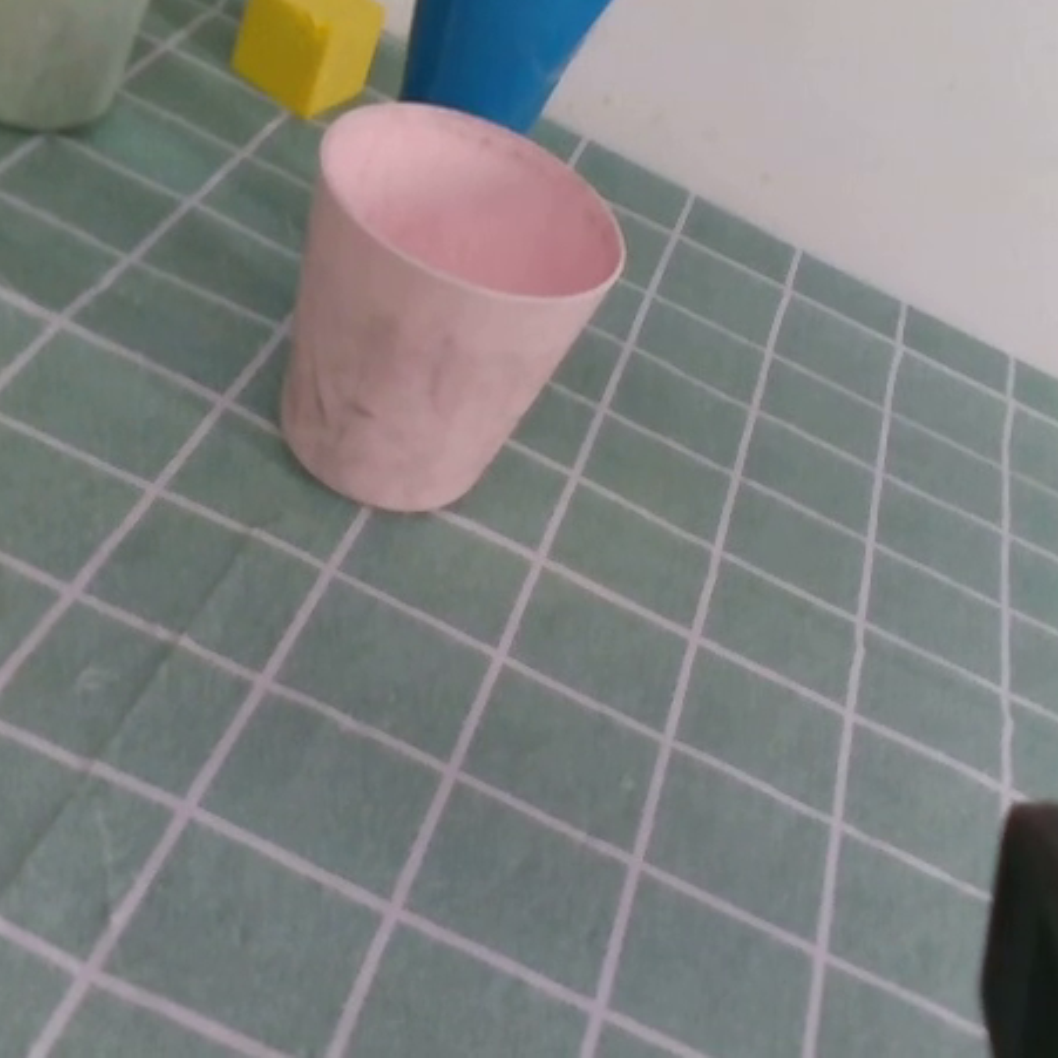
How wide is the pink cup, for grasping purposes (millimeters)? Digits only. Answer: 68
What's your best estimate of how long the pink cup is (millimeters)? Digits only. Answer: 104
